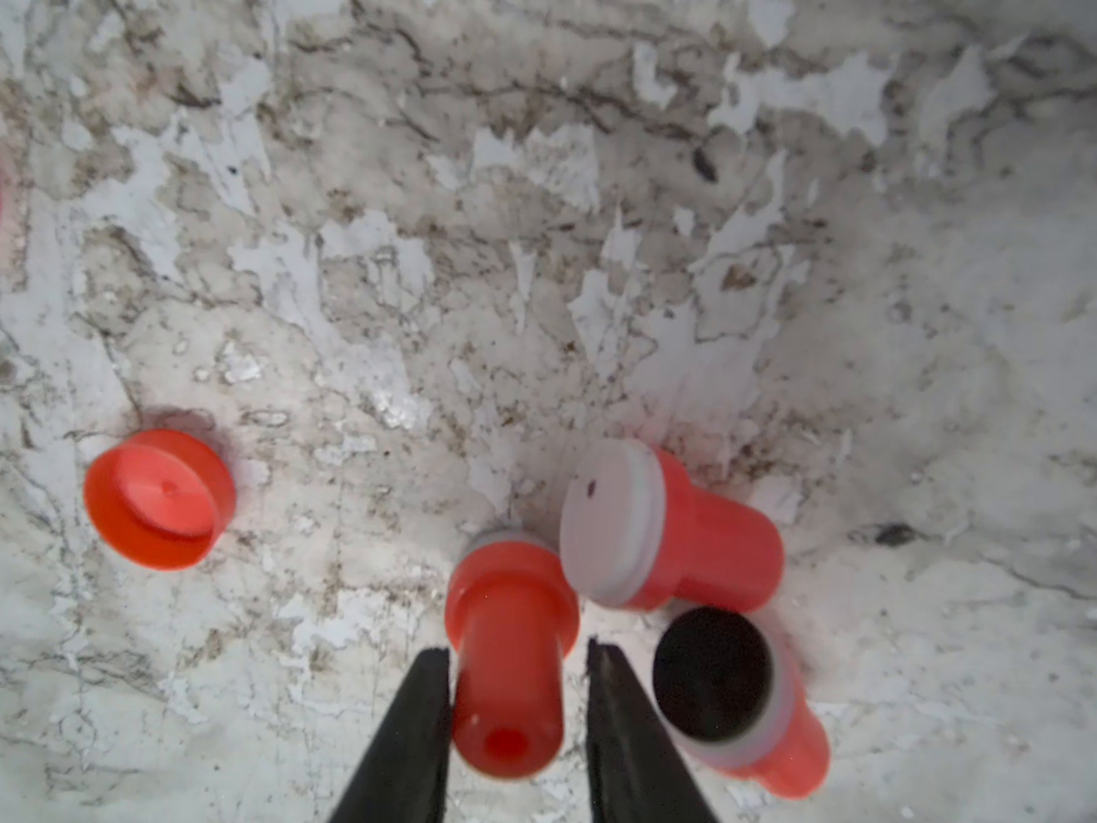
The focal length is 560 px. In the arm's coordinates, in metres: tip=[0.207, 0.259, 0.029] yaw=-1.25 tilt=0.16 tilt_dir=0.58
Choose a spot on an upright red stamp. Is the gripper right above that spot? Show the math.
Upright red stamp: pixel (504, 701)
Spot straight below the gripper: (507, 685)
Error right in the image ≈ 0.000 m
Error up in the image ≈ 0.010 m (measured in the arm's xy plane; from this camera angle, the point appears below the landing spot)
Image right, in the arm's axes = (cos(yaw), sin(yaw)) = (cos(-1.25), sin(-1.25)) = (0.315, -0.949)
Image up, in the arm's axes = (-sin(yaw), cos(yaw)) = (0.949, 0.315)
Move = error right × image right + error up × image up = 0.000 × (0.315, -0.949) + 0.010 × (0.949, 0.315) = (0.009, 0.003) m
Target = tip + move = (0.207, 0.259) + (0.009, 0.003) = (0.216, 0.262) m
Length of the move = √(0.009² + 0.003²) = 0.009 m
Lined up (within 0.02 m)? 0.009 < 0.02, so yes
